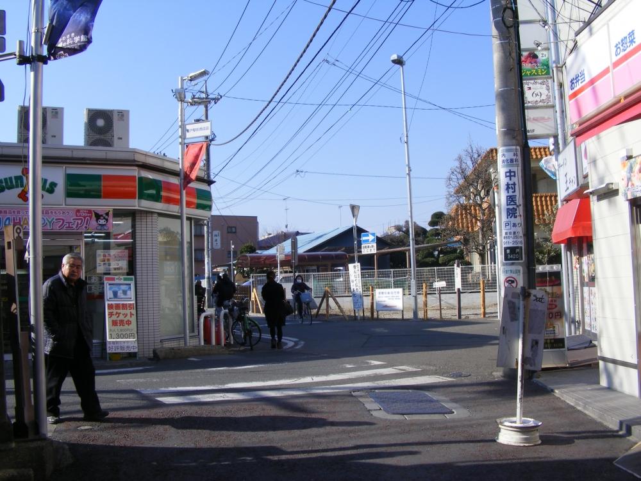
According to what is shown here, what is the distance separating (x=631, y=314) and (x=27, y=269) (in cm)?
684

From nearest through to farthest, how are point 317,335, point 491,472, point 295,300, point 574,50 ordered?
1. point 491,472
2. point 574,50
3. point 317,335
4. point 295,300

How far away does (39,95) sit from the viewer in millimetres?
5387

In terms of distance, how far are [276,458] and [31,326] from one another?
2437 mm

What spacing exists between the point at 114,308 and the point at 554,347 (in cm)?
773

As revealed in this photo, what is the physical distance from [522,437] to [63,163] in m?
9.68

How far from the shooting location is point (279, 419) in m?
6.77

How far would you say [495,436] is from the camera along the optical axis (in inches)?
237

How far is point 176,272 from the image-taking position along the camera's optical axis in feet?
43.5

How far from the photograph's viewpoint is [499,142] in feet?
30.0

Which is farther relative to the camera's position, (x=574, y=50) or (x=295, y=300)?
(x=295, y=300)

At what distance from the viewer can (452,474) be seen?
193 inches

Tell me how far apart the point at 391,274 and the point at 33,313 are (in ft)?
71.9

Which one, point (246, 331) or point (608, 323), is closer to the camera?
point (608, 323)

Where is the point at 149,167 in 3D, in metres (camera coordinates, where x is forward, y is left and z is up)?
(12.64, 3.49, 1.50)

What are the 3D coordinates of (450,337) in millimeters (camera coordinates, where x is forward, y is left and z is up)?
(15727, -3297, -2467)

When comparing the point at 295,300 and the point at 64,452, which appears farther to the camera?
the point at 295,300

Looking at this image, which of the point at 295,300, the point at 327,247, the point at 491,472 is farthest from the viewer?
the point at 327,247

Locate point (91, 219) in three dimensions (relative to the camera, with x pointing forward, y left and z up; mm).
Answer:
(11969, 4418, 415)

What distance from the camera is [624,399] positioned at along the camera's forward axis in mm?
7152

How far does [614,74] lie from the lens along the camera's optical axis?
788 cm

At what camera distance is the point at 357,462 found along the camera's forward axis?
5.23 meters

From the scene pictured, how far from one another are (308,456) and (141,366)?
6.50 metres
